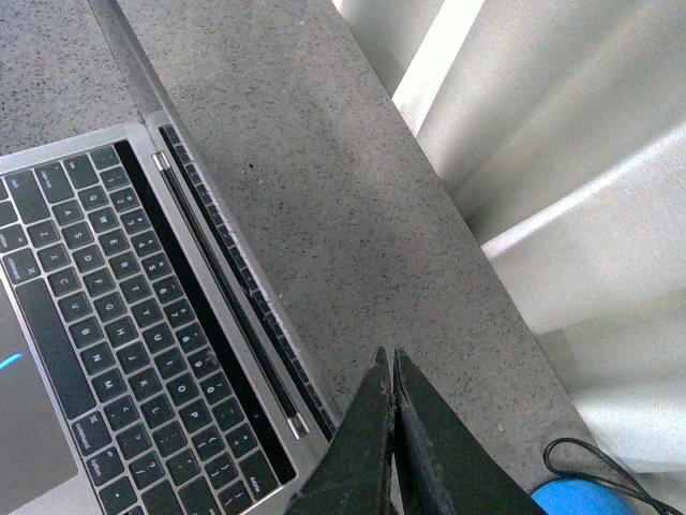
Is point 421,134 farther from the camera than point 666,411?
yep
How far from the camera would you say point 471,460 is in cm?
6.5 centimeters
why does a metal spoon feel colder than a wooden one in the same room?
metal conducts heat away from your hand faster than wood does.
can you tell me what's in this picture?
an open laptop sits on a speckled grey surface next to pale draped fabric, with dark gripper tips at the bottom and a round blue thing with a black cord in the corner.
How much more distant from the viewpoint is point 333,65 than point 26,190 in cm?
12.9 centimeters
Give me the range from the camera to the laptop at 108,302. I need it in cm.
28.7 centimeters
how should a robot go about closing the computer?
push the top edge of the lid gently toward the keyboard, without pressing on the screen.
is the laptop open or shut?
it's open, with its keyboard showing.
